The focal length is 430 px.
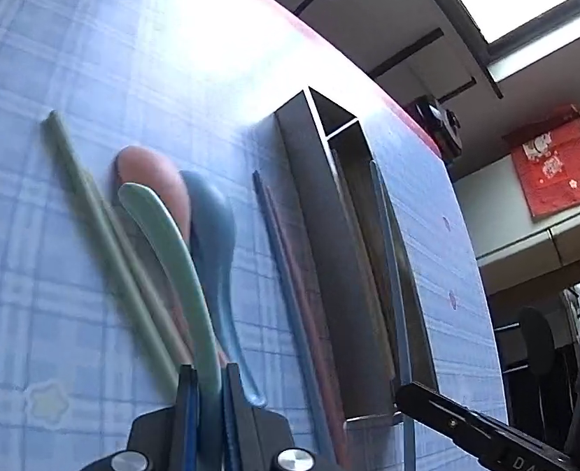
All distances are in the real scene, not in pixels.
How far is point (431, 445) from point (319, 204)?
0.262m

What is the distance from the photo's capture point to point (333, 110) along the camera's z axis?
0.404 metres

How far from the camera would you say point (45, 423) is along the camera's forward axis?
0.454ft

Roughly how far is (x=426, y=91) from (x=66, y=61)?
1732 millimetres

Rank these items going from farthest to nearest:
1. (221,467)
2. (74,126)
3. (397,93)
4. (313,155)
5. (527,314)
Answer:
(397,93), (527,314), (313,155), (74,126), (221,467)

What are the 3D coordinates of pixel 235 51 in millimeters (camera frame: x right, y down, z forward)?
(-45, -175, 381)

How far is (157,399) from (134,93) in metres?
0.189

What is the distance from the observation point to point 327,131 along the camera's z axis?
0.428 m

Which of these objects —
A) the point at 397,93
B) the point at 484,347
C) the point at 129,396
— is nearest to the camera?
the point at 129,396

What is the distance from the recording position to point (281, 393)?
0.248m

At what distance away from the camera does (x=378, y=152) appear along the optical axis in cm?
55.2

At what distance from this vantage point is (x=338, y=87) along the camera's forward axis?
1.792 feet

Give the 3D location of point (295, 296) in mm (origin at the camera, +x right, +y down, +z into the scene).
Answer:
(4, 41, 293)

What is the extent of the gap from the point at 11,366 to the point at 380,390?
0.221 m

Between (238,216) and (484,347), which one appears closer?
(238,216)

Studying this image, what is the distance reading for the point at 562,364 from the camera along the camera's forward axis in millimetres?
2921

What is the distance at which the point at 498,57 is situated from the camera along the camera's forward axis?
5.619 ft

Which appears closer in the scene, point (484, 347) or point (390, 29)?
point (484, 347)

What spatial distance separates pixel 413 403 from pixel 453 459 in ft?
0.844

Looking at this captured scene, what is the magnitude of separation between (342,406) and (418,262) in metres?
0.261

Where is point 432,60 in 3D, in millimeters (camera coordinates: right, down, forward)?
(591, -695, 1561)

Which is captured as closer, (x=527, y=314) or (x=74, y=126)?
(x=74, y=126)

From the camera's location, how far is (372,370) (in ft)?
0.907
